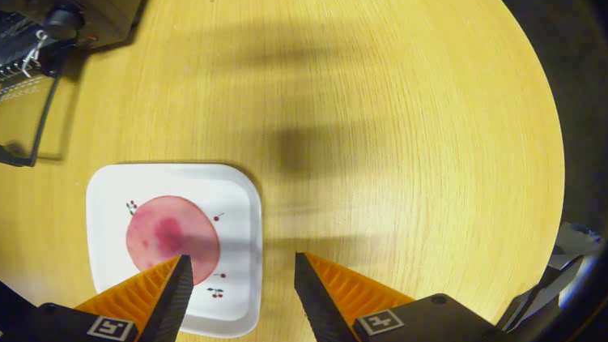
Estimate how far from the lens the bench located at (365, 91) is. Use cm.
Looks like 18.7cm.

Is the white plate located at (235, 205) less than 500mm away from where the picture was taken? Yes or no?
Yes

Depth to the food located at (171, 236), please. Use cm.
Maybe 18.9cm.

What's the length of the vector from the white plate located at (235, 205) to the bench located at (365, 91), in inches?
Close to 5.3in.

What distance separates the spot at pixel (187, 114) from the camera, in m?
Estimated at 0.193m.

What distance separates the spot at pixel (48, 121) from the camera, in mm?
Its depth is about 200mm.

